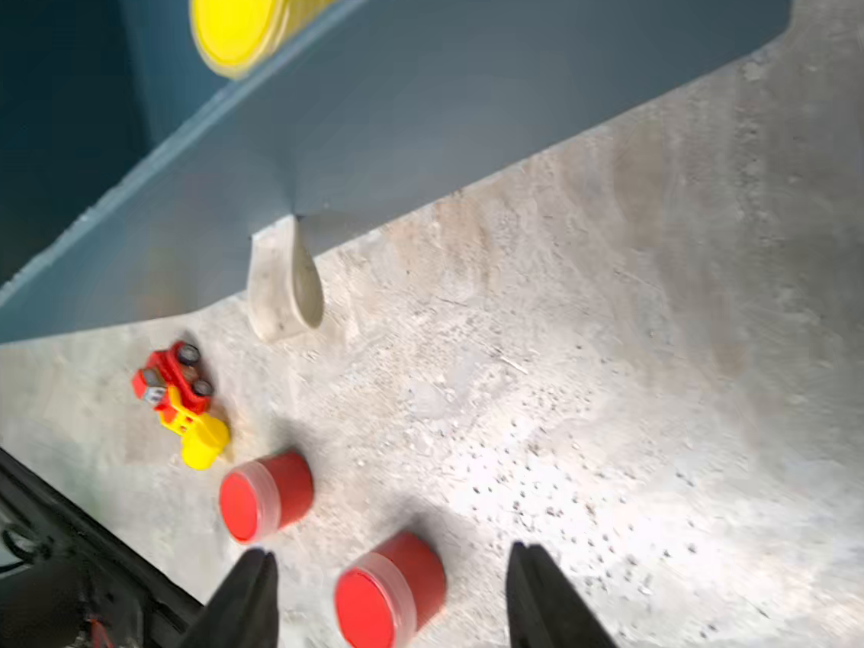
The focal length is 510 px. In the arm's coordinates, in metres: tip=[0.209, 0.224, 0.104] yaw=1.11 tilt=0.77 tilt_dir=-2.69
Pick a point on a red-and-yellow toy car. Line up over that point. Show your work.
Red-and-yellow toy car: at (168, 382)
Spot straight below the gripper: (558, 438)
Error right in the image ≈ -0.215 m
Error up in the image ≈ -0.007 m, after correcting for the viewing angle (in raw pixels, the point is above the landing spot)
Image right, in the arm's axes = (cos(yaw), sin(yaw)) = (cos(1.11), sin(1.11)) = (0.445, 0.896)
Image up, in the arm's axes = (-sin(yaw), cos(yaw)) = (-0.896, 0.445)
Move = error right * image right + error up * image up = -0.215 * (0.445, 0.896) + (-0.007) * (-0.896, 0.445) = (-0.089, -0.196) m
Target = tip + move = (0.209, 0.224) + (-0.089, -0.196) = (0.120, 0.028) m
Length of the move = sqrt((-0.089)^2 + (-0.196)^2) = 0.215 m
Lined up to begin with (within 0.02 m)? 0.215 >= 0.02, so no
